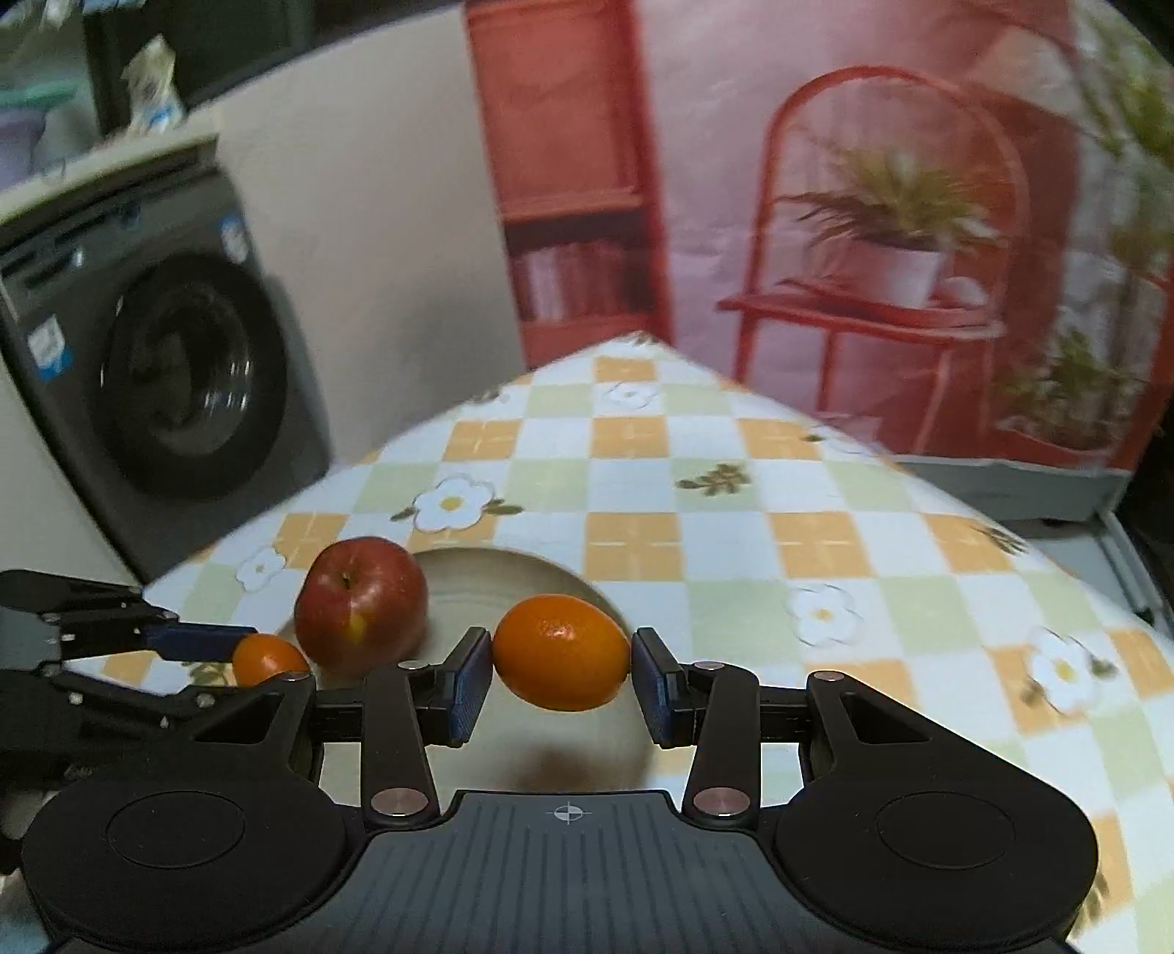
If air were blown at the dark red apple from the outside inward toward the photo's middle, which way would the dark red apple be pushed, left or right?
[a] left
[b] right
b
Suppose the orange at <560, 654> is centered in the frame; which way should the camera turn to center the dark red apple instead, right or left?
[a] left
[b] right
a
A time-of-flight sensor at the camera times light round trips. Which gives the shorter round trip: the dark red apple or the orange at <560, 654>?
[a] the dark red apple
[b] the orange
b
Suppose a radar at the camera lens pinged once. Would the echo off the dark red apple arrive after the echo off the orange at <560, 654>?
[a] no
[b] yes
b
